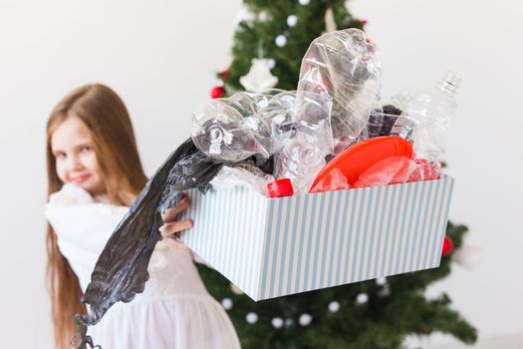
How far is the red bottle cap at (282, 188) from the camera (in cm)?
194.0
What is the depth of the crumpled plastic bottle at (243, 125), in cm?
205.2
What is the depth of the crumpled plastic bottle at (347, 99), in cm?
207.2
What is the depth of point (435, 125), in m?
2.21
